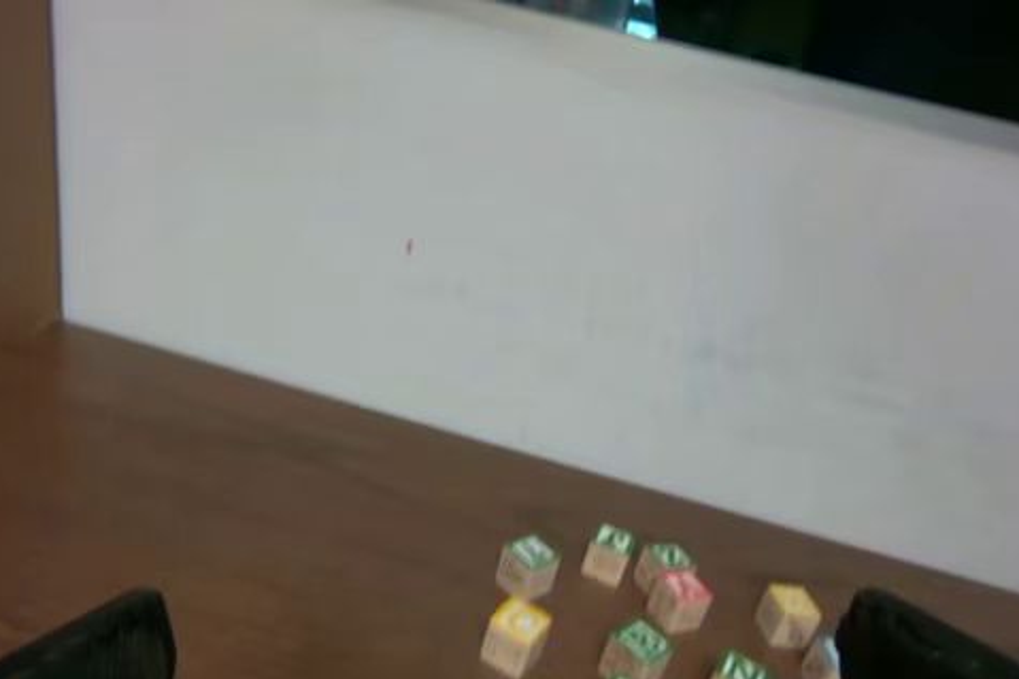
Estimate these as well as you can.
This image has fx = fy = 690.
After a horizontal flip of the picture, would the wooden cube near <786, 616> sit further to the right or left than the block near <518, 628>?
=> Left.
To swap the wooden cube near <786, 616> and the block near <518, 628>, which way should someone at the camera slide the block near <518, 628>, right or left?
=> Right.
